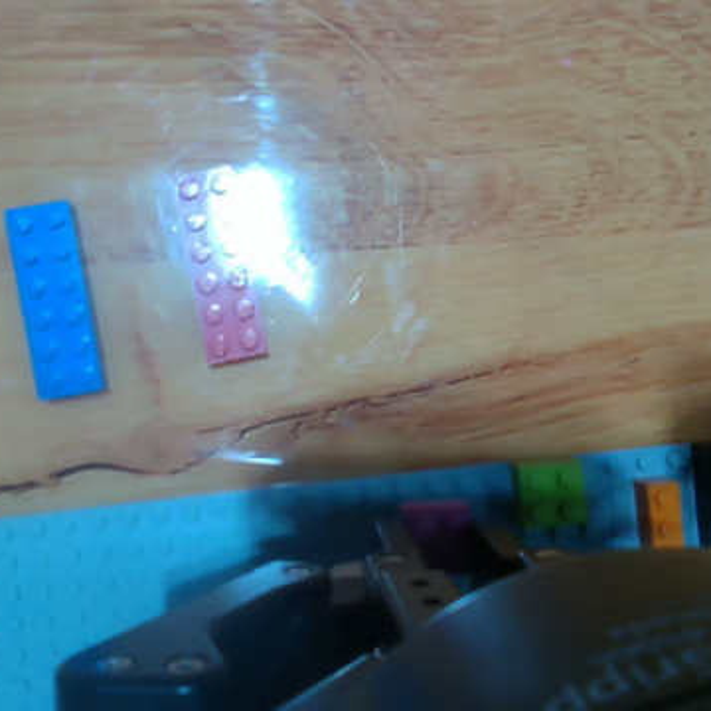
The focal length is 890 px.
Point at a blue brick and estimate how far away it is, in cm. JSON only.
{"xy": [60, 324], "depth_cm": 22.4}
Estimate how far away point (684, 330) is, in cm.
24.0
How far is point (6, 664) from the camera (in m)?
0.23
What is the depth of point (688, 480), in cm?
23.9
